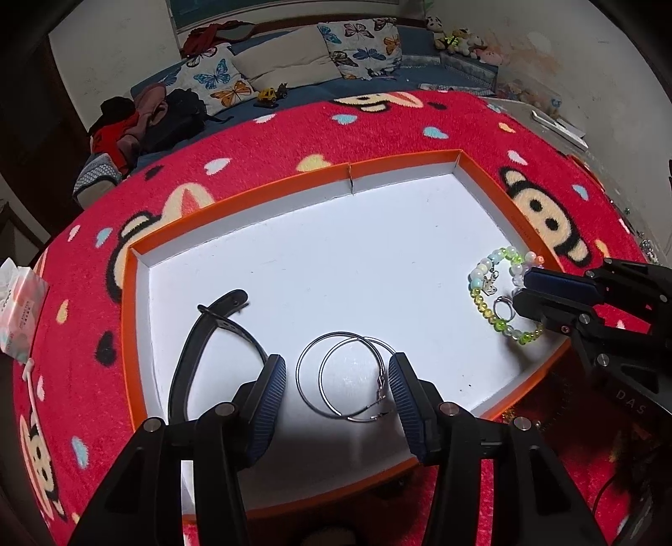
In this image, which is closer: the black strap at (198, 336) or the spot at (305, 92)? the black strap at (198, 336)
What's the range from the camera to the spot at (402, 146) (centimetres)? 23.9 cm
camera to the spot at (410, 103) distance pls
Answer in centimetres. 30.1 cm
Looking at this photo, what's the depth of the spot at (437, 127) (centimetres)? 26.5 cm
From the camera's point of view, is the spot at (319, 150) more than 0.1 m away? yes
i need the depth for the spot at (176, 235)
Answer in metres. 0.167 m
